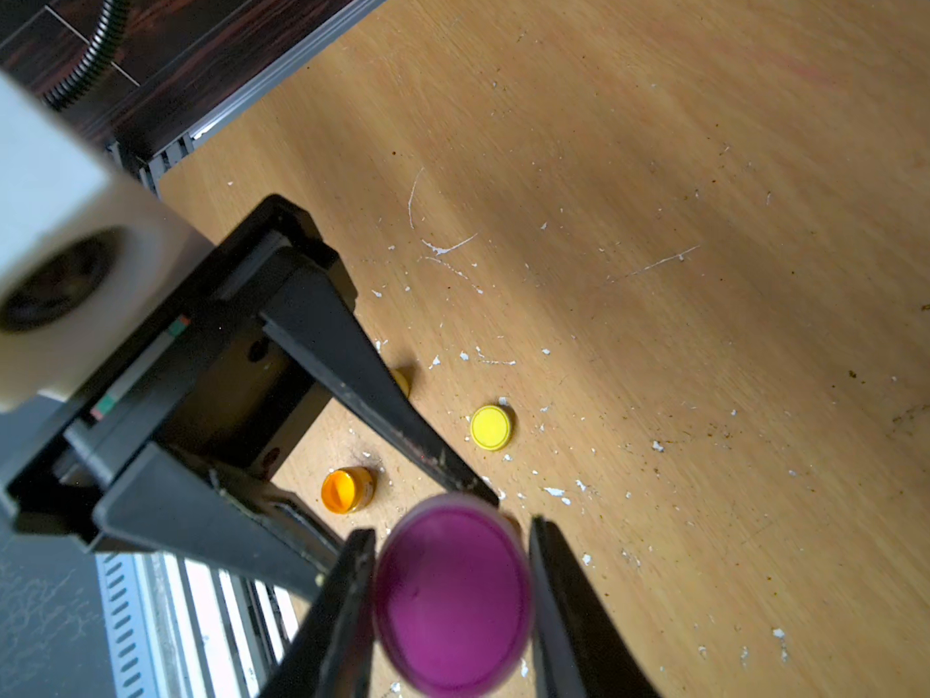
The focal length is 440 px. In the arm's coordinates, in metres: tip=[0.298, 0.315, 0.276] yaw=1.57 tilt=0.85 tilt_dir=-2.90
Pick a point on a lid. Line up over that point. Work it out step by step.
Lid: pixel (453, 599)
Where the gripper would land: (440, 550)
Error right in the image ≈ 0.006 m
Error up in the image ≈ -0.006 m
Image right, in the arm's axes = (cos(yaw), sin(yaw)) = (cos(1.57), sin(1.57)) = (0.001, 1.000)
Image up, in the arm's axes = (-sin(yaw), cos(yaw)) = (-1.000, 0.001)
Move = error right · image right + error up · image up = 0.006 · (0.001, 1.000) + (-0.006) · (-1.000, 0.001) = (0.006, 0.006) m
Target = tip + move = (0.298, 0.315) + (0.006, 0.006) = (0.304, 0.321) m
Distance to move = √(0.006² + 0.006²) = 0.008 m
Lined up before the move (within 0.02 m)? 0.008 < 0.02, so yes
